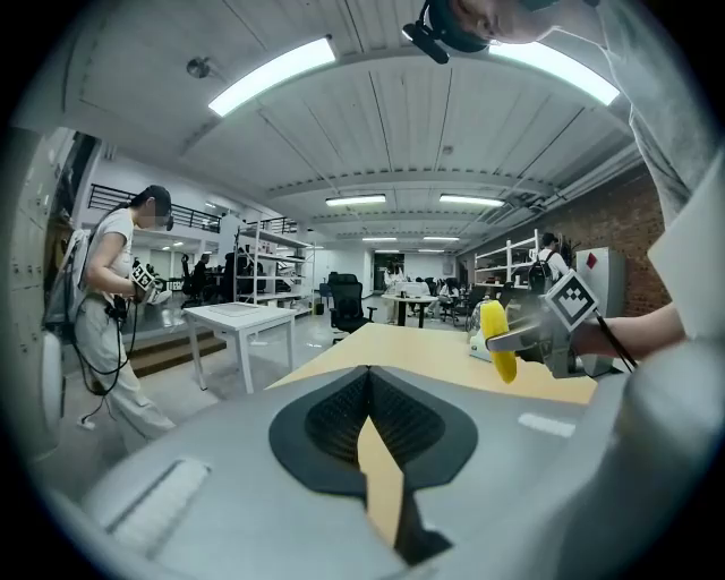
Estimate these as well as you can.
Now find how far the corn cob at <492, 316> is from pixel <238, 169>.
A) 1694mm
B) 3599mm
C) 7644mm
B
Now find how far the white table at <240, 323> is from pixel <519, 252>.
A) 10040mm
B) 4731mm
B
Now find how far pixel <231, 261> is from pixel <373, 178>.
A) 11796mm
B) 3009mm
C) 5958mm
B
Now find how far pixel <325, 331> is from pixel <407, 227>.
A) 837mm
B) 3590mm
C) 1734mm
B
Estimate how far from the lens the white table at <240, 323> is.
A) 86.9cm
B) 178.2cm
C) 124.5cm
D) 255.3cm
A
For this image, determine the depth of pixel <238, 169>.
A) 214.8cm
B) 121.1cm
A
